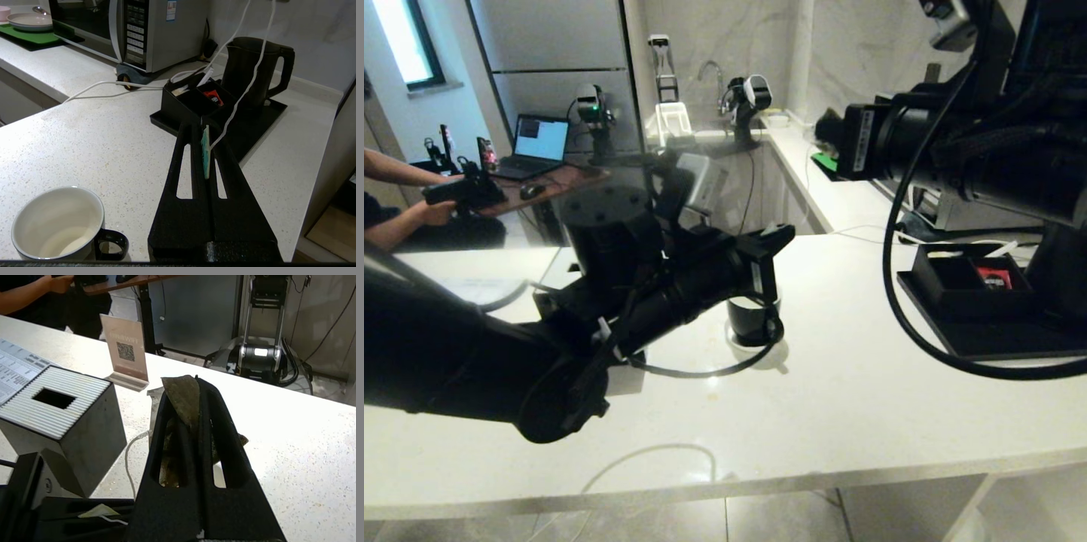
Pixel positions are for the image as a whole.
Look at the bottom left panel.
Checking: how far is the sign stand at column 126, row 352 from the black tissue box at column 60, row 429 (centimetres)? No need to be exact. Format: JSON -> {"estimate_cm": 31}
If you measured straight from pixel column 71, row 402 to pixel column 275, row 275 with a ruler, what would you get (centimetres)? No need to be exact. Format: JSON -> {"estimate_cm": 117}
Tell me if the sign stand at column 126, row 352 is nearer to the camera than 100cm. Format: JSON -> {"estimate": true}
Next: pixel column 95, row 292 or the black tissue box at column 60, row 429, which is closer to the camera? Format: JSON -> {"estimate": "black tissue box at column 60, row 429"}
the depth at pixel column 71, row 402 (centimetres)? No need to be exact. Format: JSON -> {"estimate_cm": 45}
Which is nearer to the camera, would you say: pixel column 138, row 301 or pixel column 3, row 449? Format: JSON -> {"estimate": "pixel column 3, row 449"}
Find the real distance, not the image one, between pixel column 32, row 404 and pixel column 95, row 292. In centimetres, please. No need to be exact. Format: JSON -> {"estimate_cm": 98}
